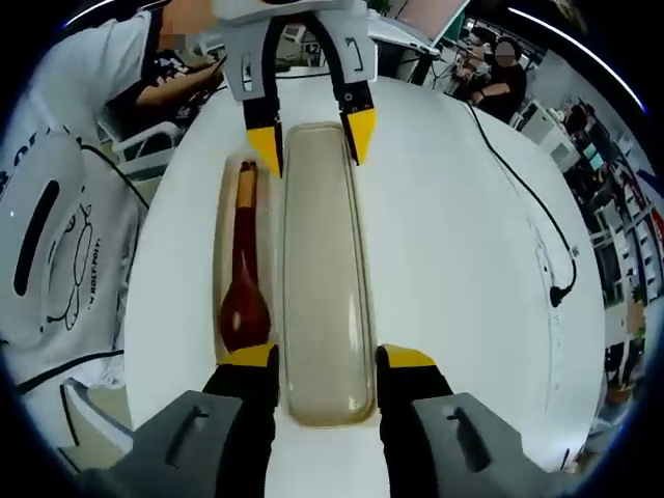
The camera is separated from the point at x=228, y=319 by 14.2cm.
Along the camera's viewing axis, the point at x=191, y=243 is 18.6cm out.
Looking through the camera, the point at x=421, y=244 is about 21.7cm away.
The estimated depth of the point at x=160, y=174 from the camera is 33.4cm.
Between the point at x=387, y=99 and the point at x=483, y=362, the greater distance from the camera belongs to the point at x=387, y=99.
